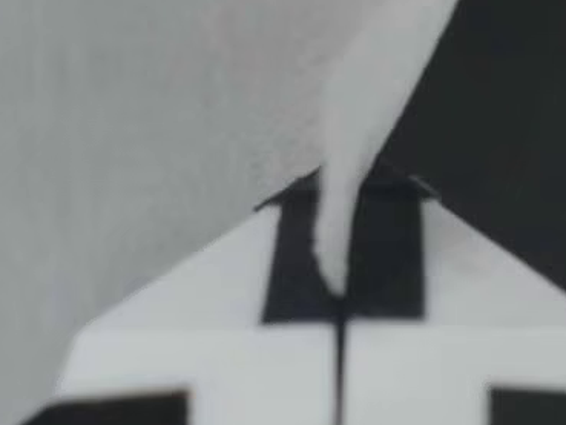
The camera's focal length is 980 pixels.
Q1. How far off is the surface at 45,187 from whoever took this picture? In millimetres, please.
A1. Looks like 244mm.

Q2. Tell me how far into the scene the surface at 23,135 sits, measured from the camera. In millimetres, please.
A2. Estimated at 248mm.

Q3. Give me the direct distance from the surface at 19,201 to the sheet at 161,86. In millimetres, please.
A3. About 46mm.

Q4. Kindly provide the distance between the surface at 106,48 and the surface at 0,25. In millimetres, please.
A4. Roughly 28mm.

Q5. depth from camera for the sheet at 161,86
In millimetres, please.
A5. Estimated at 255mm.

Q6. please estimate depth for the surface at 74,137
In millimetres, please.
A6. 249mm.

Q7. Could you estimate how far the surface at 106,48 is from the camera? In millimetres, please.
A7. About 258mm from the camera.

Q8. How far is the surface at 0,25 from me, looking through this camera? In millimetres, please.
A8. 259mm.

